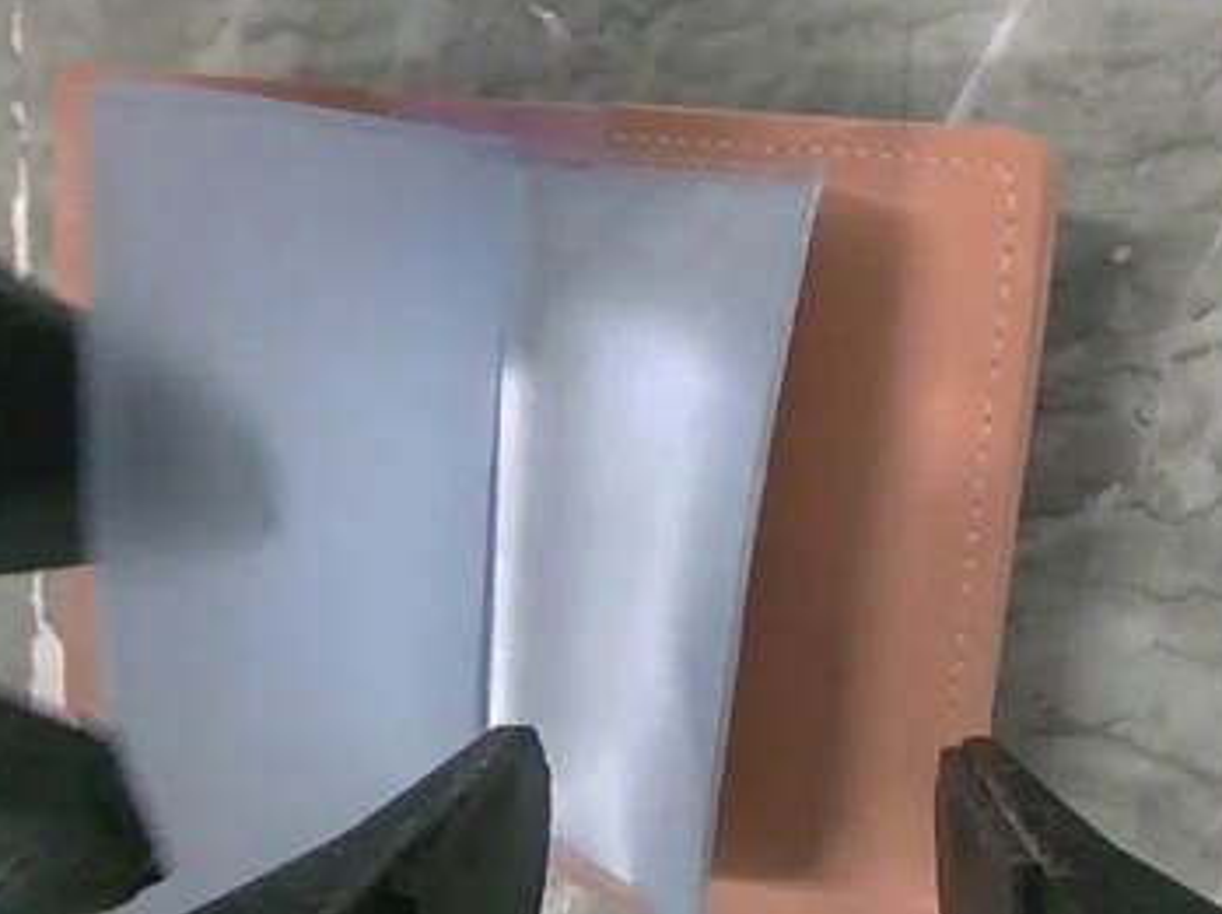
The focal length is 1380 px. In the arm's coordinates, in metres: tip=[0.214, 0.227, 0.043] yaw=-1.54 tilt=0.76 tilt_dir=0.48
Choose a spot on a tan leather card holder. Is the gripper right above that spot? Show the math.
Tan leather card holder: at (901, 428)
Going straight down, the gripper lands at: (817, 712)
Error right in the picture: about 0.010 m
Error up in the picture: about 0.034 m
Picture right, in the arm's axes = (cos(yaw), sin(yaw)) = (cos(-1.54), sin(-1.54)) = (0.031, -1.000)
Picture up, in the arm's axes = (-sin(yaw), cos(yaw)) = (1.000, 0.031)
Move = error right * picture right + error up * picture up = 0.010 * (0.031, -1.000) + 0.034 * (1.000, 0.031) = (0.034, -0.009) m
Goal = tip + move = (0.214, 0.227) + (0.034, -0.009) = (0.248, 0.218) m
Distance to move = sqrt(0.034^2 + (-0.009)^2) = 0.035 m
Lined up (within 0.02 m)? 0.035 >= 0.02, so no
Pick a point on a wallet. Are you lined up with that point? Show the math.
Wallet: at (747, 712)
Going straight down, the gripper lands at: (817, 712)
Error right in the picture: about -0.010 m
Error up in the picture: about -0.002 m
Picture right, in the arm's axes = (cos(yaw), sin(yaw)) = (cos(-1.54), sin(-1.54)) = (0.031, -1.000)
Picture up, in the arm's axes = (-sin(yaw), cos(yaw)) = (1.000, 0.031)
Move = error right * picture right + error up * picture up = -0.010 * (0.031, -1.000) + (-0.002) * (1.000, 0.031) = (-0.002, 0.010) m
Goal = tip + move = (0.214, 0.227) + (-0.002, 0.010) = (0.212, 0.237) m
Distance to move = sqrt((-0.002)^2 + 0.010^2) = 0.010 m
Lined up (within 0.02 m)? 0.010 < 0.02, so yes
